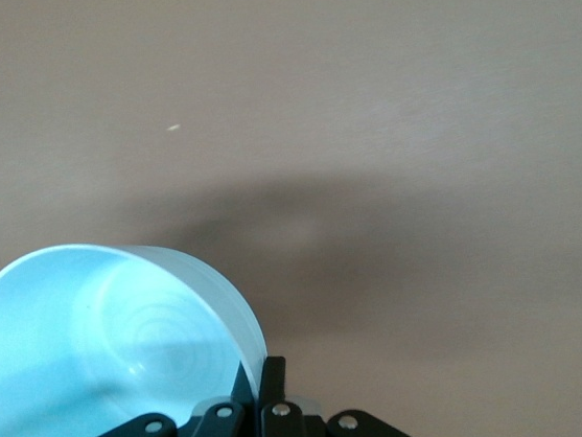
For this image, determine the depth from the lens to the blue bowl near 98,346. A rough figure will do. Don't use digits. One hundred seventy-seven millimetres.
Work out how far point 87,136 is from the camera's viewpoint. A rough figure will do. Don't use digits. Three hundred seven millimetres.
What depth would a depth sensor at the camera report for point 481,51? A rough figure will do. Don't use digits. Two hundred fifty-nine millimetres.
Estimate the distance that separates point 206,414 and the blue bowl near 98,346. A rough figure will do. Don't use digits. Eighty-seven millimetres.
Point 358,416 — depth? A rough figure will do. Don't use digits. One hundred eight millimetres.
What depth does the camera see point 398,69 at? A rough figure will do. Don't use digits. Two hundred sixty-nine millimetres.
